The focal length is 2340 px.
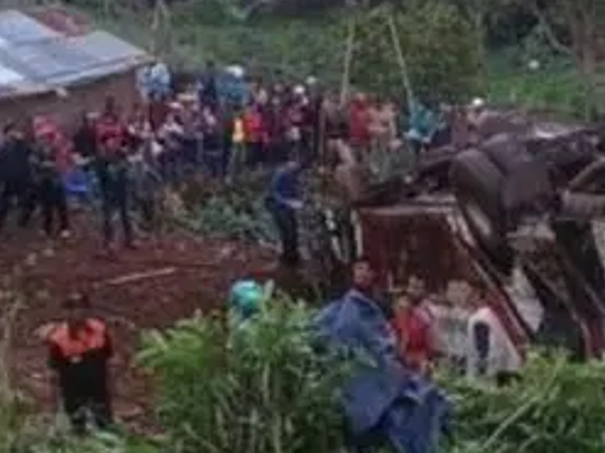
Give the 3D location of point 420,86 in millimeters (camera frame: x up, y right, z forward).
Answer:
(1854, 1561, 30992)

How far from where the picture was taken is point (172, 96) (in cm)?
2613

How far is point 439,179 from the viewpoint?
14.3m

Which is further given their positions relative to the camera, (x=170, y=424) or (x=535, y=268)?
(x=535, y=268)

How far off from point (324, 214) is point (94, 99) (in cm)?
1178

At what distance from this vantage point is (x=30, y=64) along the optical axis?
26.9 metres

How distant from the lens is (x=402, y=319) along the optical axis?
496 inches

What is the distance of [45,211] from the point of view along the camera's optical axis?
1985 cm

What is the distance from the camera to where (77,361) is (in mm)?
11869

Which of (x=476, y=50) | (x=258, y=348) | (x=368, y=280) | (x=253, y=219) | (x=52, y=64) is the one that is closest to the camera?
(x=258, y=348)

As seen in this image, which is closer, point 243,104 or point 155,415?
point 155,415

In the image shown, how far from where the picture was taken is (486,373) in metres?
12.4

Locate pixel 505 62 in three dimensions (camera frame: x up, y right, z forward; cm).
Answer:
(311, 385, 4417)

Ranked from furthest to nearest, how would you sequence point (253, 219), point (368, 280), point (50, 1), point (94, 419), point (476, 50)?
point (50, 1) → point (476, 50) → point (253, 219) → point (368, 280) → point (94, 419)

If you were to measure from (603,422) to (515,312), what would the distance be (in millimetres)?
3588

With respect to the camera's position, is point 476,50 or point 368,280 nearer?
point 368,280

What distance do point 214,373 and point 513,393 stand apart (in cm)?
125

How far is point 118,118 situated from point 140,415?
1024cm

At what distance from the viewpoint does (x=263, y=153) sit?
2372 centimetres

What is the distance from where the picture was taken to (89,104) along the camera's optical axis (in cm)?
2682

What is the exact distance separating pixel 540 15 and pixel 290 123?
20229 mm

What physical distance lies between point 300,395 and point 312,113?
50.1ft

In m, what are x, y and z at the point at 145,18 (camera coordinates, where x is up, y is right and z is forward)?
(3.53, -2.65, 39.72)
